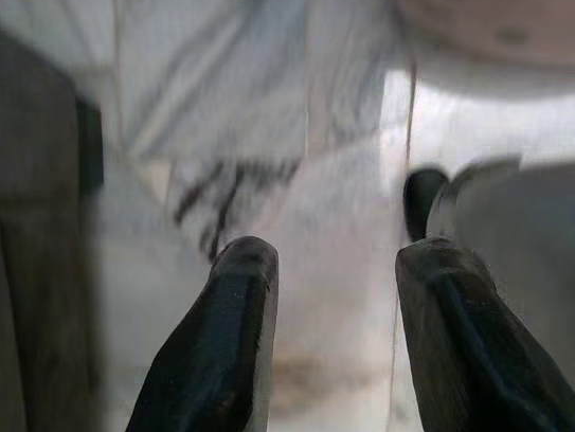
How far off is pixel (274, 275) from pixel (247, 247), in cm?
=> 1.0cm
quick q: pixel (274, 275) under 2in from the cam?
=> no
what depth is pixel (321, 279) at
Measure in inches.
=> 24.7in
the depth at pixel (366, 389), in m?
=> 0.631m
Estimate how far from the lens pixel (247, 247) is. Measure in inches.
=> 3.7in
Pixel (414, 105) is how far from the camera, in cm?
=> 58.2cm
